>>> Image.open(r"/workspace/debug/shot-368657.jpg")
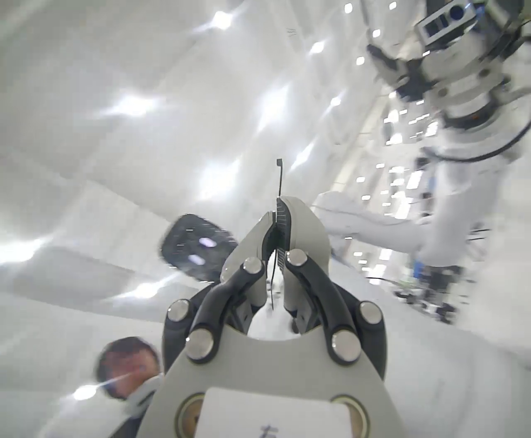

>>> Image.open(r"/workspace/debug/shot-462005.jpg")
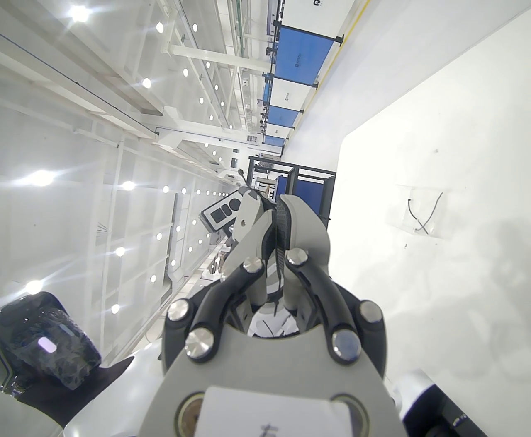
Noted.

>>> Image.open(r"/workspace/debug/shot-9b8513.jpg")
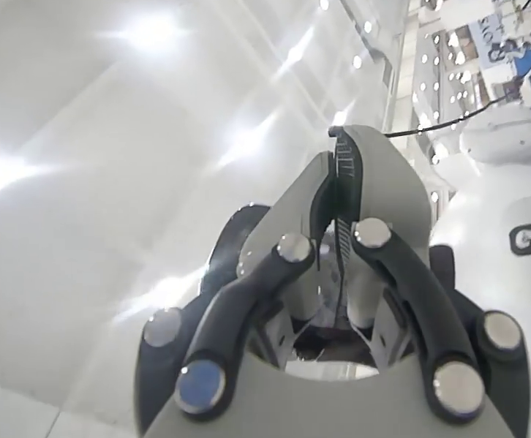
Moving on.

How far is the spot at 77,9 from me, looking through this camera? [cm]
323 centimetres

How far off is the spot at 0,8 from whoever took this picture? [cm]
290 centimetres

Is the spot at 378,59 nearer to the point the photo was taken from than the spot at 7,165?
no

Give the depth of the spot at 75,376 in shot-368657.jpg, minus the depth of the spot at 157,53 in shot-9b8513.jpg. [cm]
-148 centimetres

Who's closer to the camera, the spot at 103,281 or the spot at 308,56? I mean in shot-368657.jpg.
the spot at 103,281

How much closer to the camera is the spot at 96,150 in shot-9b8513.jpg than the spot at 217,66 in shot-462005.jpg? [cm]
224 centimetres

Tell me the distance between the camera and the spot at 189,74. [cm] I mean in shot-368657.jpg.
312 centimetres

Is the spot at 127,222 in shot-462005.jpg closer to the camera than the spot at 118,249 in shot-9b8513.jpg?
no

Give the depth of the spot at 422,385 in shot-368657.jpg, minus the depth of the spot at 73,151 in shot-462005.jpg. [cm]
-260 centimetres

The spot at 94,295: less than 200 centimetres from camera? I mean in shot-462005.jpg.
no

